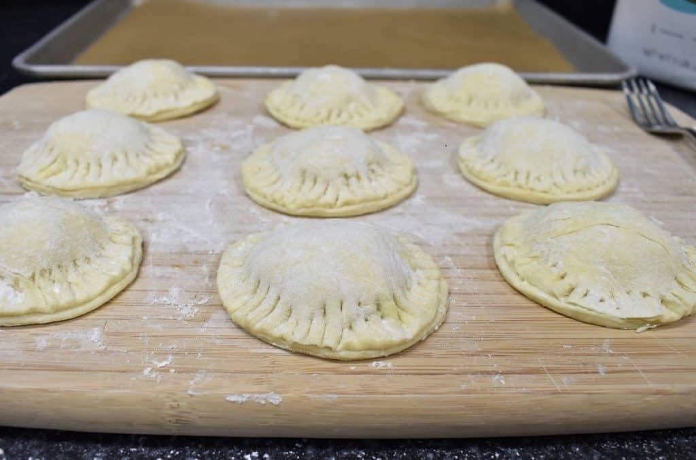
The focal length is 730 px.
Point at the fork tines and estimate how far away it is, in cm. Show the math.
Pixel: (646, 104)
Opposite edges: (627, 80), (665, 127)
Apparent size = sqrt((665 - 627)^2 + (127 - 80)^2) = 60 px
Real size: about 3.5 cm
Distance from the camera = focal length * real size / apparent size = 730 * 3.5 / 60 = 42.6 cm
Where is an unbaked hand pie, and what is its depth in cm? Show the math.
Pixel: (332, 289)
Opposite edges: (217, 278), (446, 299)
Apparent size = sqrt((446 - 217)^2 + (299 - 278)^2) = 230 px
Real size: about 8.7 cm
Distance from the camera = focal length * real size / apparent size = 730 * 8.7 / 230 = 27.6 cm
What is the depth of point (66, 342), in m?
0.26
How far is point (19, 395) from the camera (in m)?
0.24
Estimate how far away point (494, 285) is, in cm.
29.6
